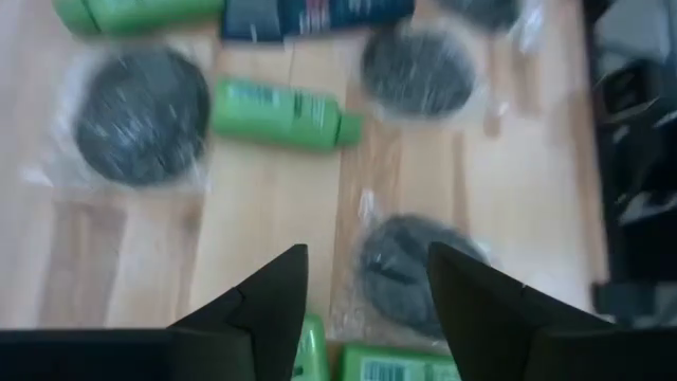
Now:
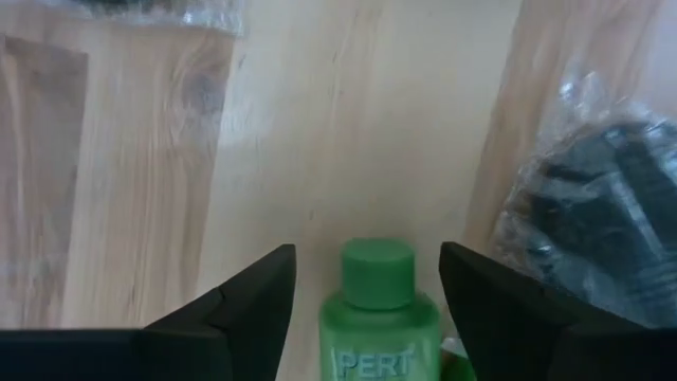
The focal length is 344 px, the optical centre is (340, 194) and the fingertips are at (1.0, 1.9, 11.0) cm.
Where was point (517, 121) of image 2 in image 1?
[349, 221]
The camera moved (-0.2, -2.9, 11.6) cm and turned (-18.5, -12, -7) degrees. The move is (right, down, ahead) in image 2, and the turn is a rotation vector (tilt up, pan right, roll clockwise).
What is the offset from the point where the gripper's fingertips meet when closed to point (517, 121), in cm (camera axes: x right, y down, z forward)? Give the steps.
In image 1: (349, 221)
Lens distortion: small
With the camera's turn undone = (349, 221) rotated by (18.5, 12, 7) degrees = (428, 113)
Shift in x = 428 - 517 = -89 px
Pixels from centre = 428 - 340 = 88 px
Depth = (focal length * move right - pixels from centre * move ahead) / shift = (344 * (-0.2) - 88 * 11.6) / (-89) = (-68.8 - 1020.8) / (-89) = -1089.6 / (-89) = 12.2 cm
Right of the camera = (x - centre x) * depth / focal length = (517 - 340) * 12.2 / 344 = 6.3 cm
Down from the camera = (y - centre y) * depth / focal length = (121 - 194) * 12.2 / 344 = -2.6 cm
From the fingertips = (right, down, depth) - fingertips = (6.3, -2.6, 12.2) - (1.0, 1.9, 11.0) = (5.3, -4.5, 1.2) cm
Would closing now pinch that exact spot? no
